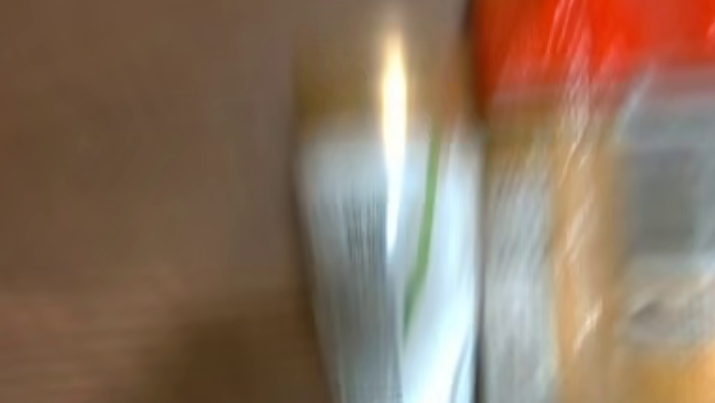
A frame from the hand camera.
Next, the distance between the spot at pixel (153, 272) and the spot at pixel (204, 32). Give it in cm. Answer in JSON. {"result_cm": 7.3}
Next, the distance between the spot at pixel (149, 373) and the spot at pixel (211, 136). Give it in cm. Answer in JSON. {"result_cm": 7.3}
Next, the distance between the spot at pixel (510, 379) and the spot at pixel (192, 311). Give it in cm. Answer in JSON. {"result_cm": 9.7}
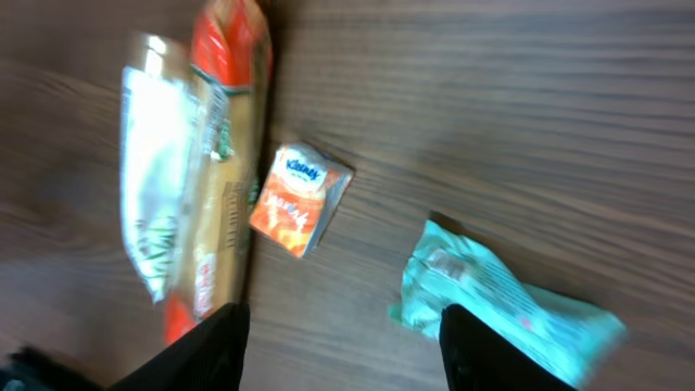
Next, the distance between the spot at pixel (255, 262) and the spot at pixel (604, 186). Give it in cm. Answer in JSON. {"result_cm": 26.7}
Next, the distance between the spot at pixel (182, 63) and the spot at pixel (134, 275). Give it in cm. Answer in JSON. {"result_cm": 24.0}
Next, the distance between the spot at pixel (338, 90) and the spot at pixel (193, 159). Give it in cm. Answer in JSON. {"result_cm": 11.5}
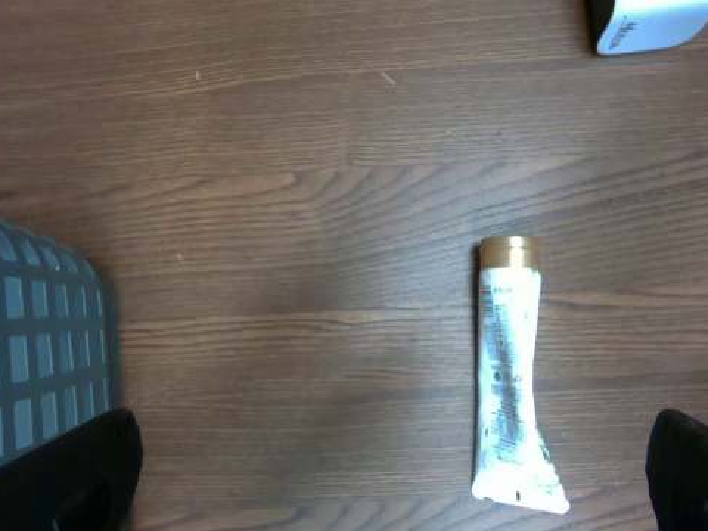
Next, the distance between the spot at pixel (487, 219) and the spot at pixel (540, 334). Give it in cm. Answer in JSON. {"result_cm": 10.9}
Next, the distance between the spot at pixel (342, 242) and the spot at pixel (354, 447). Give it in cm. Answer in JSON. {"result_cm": 17.5}
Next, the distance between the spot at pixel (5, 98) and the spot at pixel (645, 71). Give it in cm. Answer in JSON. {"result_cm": 58.5}
